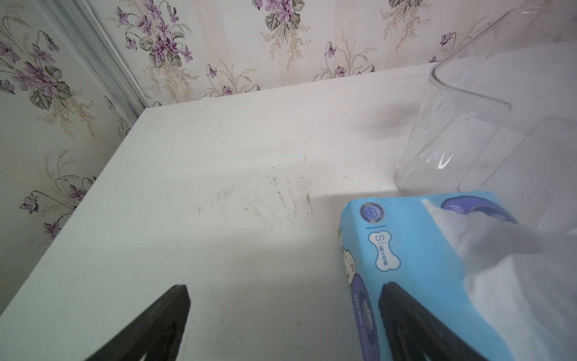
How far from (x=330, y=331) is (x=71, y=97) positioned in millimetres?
448

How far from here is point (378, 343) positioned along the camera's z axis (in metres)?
0.10

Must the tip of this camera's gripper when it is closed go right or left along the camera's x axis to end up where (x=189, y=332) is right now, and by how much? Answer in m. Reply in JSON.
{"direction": "left", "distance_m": 0.076}

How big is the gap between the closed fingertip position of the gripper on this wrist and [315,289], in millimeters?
83

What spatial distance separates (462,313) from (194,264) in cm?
19.8

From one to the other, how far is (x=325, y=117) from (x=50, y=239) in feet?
1.30

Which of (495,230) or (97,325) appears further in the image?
(97,325)

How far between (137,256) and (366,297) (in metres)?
0.22

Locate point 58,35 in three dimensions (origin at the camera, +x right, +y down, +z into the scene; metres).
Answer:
(-0.337, -0.199, 0.300)

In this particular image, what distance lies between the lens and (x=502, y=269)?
0.09 metres

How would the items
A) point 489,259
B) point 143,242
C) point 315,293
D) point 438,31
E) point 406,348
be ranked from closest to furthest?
1. point 406,348
2. point 489,259
3. point 315,293
4. point 143,242
5. point 438,31

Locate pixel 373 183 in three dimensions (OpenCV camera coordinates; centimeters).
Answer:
(9.9, 0.5, 22.5)

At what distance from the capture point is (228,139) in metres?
0.32

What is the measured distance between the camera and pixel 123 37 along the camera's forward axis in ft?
1.16

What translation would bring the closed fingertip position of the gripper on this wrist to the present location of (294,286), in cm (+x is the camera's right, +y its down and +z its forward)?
(0.8, 3.5, 7.5)

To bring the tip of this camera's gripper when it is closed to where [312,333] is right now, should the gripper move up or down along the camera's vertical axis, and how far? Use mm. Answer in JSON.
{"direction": "down", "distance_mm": 56}

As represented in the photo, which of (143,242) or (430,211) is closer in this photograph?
(430,211)

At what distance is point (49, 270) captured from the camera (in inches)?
8.40

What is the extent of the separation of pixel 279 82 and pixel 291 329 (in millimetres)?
397

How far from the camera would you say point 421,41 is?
15.00 inches

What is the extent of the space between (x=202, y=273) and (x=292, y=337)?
0.10m

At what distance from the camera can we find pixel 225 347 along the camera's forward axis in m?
0.15

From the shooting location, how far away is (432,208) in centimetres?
12.9

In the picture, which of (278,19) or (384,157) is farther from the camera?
(278,19)

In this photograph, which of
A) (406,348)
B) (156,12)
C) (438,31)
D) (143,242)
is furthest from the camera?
(438,31)

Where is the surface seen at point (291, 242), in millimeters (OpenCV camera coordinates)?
(6, 58, 195)

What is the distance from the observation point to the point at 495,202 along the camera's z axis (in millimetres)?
130
